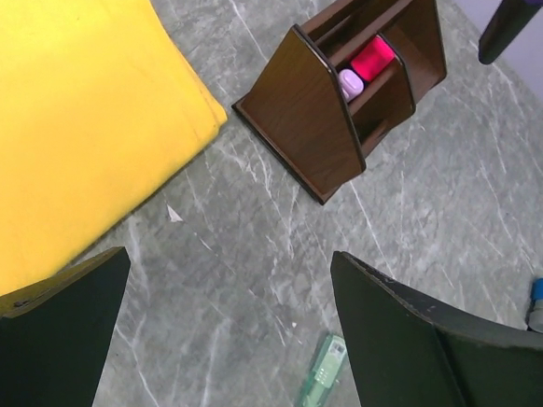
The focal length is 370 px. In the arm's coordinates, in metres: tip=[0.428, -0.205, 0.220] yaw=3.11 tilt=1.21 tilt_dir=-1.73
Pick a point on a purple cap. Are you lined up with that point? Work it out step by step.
Purple cap: pixel (351, 83)
Where the gripper would land if it went straight down: (166, 296)
Error right in the image ~ 0.118 m
Error up in the image ~ 0.164 m
Image right, in the arm's axes = (cos(yaw), sin(yaw)) = (cos(3.11), sin(3.11)) = (-1.000, 0.032)
Image up, in the arm's axes = (-sin(yaw), cos(yaw)) = (-0.032, -1.000)
Move = error right * image right + error up * image up = 0.118 * (-1.000, 0.032) + 0.164 * (-0.032, -1.000) = (-0.123, -0.160) m
Target = tip + move = (0.428, -0.205) + (-0.123, -0.160) = (0.305, -0.365) m
Length of the move = sqrt((-0.123)**2 + (-0.160)**2) = 0.202 m
Lined up (within 0.02 m)? 0.202 >= 0.02, so no
